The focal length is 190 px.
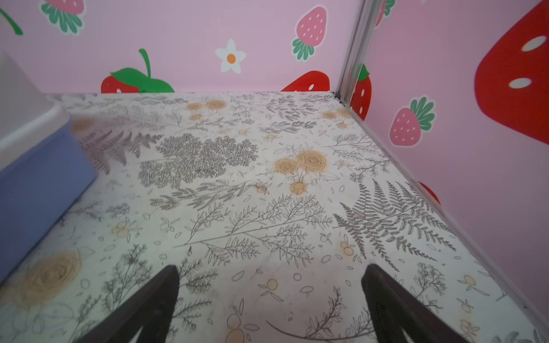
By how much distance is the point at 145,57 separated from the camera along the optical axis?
391 mm

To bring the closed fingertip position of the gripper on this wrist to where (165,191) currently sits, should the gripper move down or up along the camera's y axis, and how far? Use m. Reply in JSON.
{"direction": "up", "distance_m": 0.025}

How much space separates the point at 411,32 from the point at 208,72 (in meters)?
0.378

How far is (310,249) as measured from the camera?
0.184 metres

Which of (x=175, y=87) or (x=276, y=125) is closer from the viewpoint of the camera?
(x=276, y=125)

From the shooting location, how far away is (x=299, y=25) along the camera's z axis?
40.0 cm

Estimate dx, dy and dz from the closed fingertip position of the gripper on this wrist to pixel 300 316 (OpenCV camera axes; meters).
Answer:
(0.023, 0.056, 0.052)

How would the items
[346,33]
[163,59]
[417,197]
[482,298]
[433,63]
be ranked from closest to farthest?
[482,298], [417,197], [433,63], [163,59], [346,33]

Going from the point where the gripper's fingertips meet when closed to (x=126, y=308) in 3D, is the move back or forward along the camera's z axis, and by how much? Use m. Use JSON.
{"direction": "back", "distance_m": 0.028}

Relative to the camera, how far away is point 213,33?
0.384 m

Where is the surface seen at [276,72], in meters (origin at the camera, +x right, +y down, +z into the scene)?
(0.011, -0.205, 0.448)

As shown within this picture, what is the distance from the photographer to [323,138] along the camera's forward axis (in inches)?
12.53

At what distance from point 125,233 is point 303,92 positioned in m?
0.405

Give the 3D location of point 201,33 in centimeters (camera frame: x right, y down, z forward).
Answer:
(-14.0, -24.8, 38.0)

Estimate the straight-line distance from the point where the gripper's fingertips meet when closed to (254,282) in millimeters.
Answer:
79

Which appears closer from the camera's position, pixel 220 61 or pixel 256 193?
pixel 256 193

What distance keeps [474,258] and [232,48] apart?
1.557 feet

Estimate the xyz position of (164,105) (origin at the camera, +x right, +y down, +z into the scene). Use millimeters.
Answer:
(-200, -107, 359)

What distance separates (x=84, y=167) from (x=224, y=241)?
0.564ft

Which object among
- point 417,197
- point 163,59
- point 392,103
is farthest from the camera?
point 163,59

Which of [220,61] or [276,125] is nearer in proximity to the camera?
[276,125]

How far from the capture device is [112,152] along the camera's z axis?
0.261m

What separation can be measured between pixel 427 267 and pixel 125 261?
27.0cm

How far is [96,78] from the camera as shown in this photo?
1.308 ft

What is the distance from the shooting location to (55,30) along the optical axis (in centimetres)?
34.7

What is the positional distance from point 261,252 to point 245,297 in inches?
1.43

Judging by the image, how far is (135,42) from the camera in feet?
1.228
